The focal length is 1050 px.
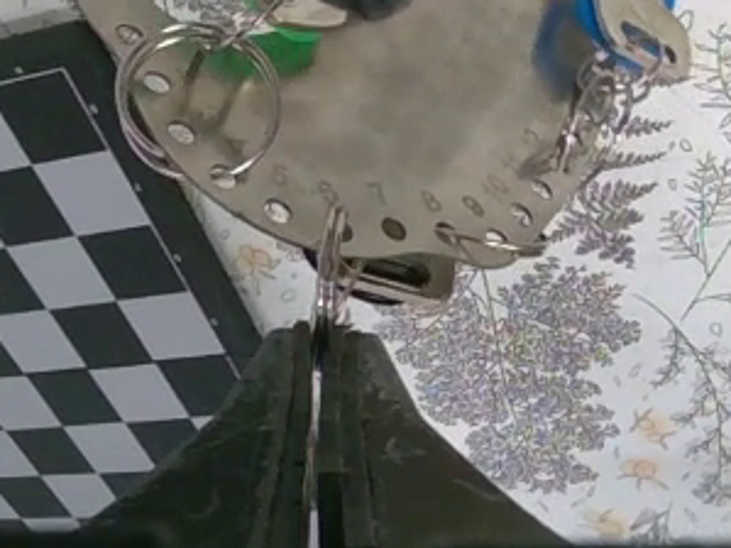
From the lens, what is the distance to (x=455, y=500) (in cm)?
8.3

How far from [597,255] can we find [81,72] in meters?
0.20

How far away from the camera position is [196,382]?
46.5cm

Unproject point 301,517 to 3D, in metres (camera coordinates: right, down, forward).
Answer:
(-0.005, 0.019, 0.083)

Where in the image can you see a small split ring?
(191, 96)

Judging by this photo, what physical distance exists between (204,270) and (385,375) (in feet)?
1.01

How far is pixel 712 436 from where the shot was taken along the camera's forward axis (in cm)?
44.7

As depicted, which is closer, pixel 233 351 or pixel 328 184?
pixel 328 184

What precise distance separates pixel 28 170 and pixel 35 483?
214 millimetres

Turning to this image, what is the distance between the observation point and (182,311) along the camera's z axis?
435mm

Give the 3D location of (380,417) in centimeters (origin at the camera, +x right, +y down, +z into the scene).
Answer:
(0.1, 1.4, 10.4)

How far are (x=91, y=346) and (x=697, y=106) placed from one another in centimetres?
27.3

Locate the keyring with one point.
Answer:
[404, 121]

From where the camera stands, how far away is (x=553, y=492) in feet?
1.62

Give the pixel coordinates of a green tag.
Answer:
(275,37)

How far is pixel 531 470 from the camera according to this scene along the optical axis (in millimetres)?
487

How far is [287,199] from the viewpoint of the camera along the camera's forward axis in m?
0.15

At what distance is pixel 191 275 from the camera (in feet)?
1.38
